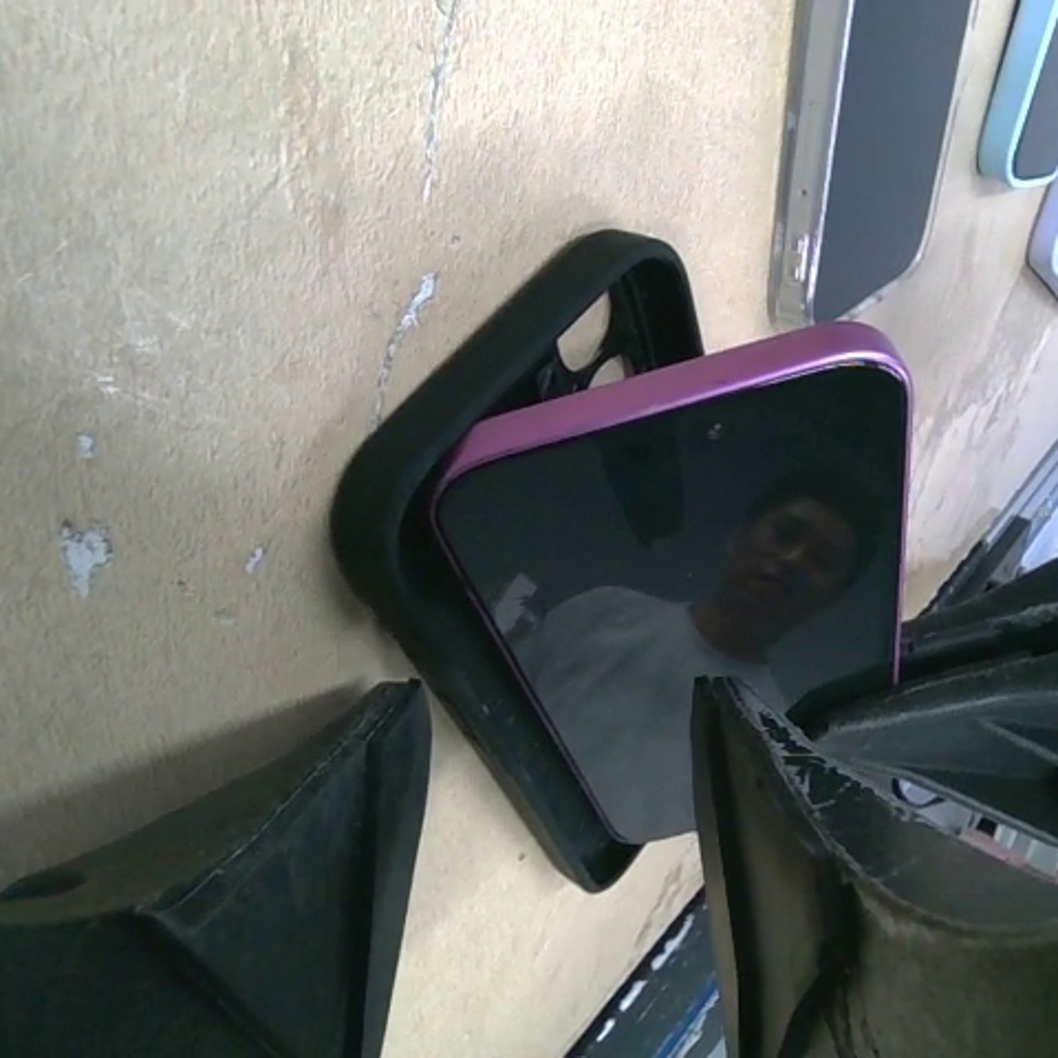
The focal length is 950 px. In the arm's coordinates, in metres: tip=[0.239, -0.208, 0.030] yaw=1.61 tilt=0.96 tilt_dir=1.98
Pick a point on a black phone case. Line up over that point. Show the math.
Black phone case: at (505, 373)
Where the gripper would land: (481, 656)
Error right in the picture ≈ 0.008 m
Error up in the picture ≈ 0.048 m
Picture right, in the arm's axes = (cos(yaw), sin(yaw)) = (cos(1.61), sin(1.61)) = (-0.039, 0.999)
Picture up, in the arm's axes = (-sin(yaw), cos(yaw)) = (-0.999, -0.039)
Move = error right × picture right + error up × picture up = 0.008 × (-0.039, 0.999) + 0.048 × (-0.999, -0.039) = (-0.048, 0.006) m
Goal = tip + move = (0.239, -0.208) + (-0.048, 0.006) = (0.191, -0.202) m
Length of the move = √((-0.048)² + 0.006²) = 0.048 m
Already lined up (within 0.02 m)? 0.048 ≥ 0.02, so no
